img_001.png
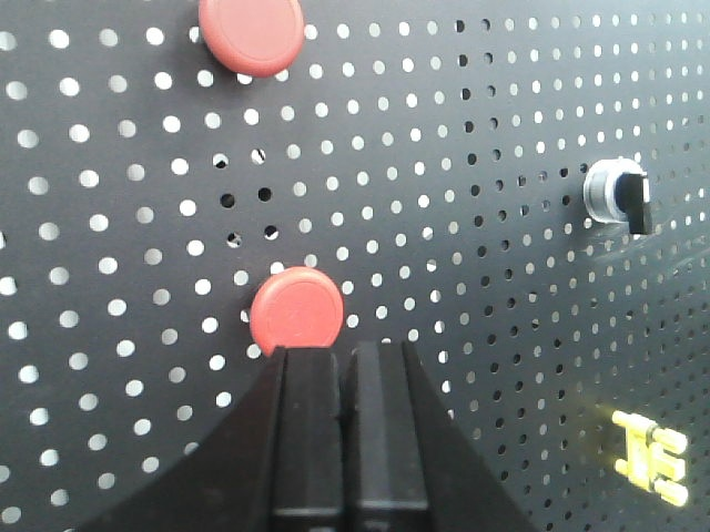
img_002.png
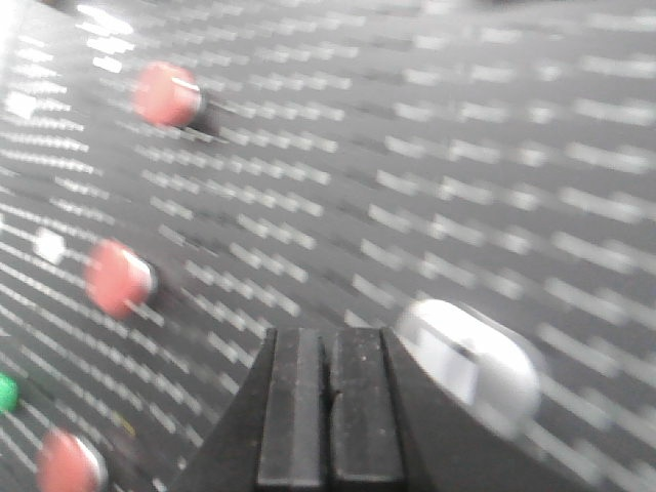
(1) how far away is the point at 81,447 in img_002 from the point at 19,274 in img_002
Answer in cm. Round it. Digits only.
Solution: 17
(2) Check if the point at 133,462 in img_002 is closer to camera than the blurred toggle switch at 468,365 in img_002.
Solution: no
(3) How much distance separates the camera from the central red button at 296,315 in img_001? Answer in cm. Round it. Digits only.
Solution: 21
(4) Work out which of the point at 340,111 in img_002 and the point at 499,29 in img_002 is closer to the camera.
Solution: point at 499,29 in img_002
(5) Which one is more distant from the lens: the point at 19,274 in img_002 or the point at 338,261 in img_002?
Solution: point at 19,274 in img_002
